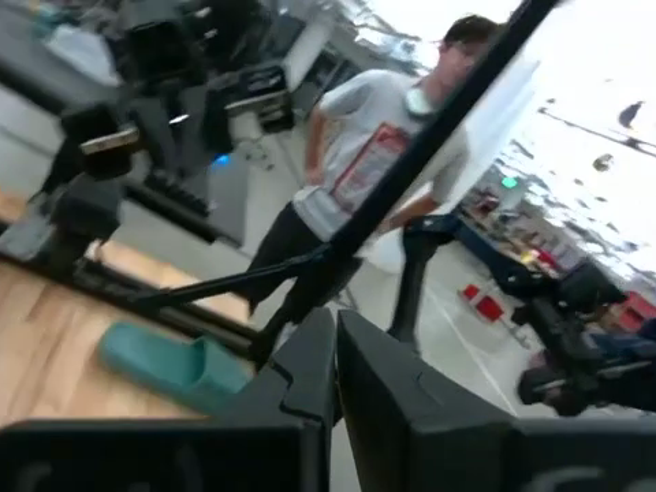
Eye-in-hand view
Query: Point (226, 212) is how far from the camera? No need to be exact.
Result: Approx. 1.1 meters.
Query: Point (626, 105) is how far from the camera? No need to be exact.
Result: Approx. 4.2 meters.
Query: Point (647, 152) is how far from the camera? No need to be exact.
Result: Approx. 4.2 meters.
Query: Point (433, 321) is how far from the camera? No need to be exact.
Result: Approx. 4.2 meters.
Query: Point (459, 336) is how far from the camera? No need to be exact.
Result: Approx. 4.3 meters.
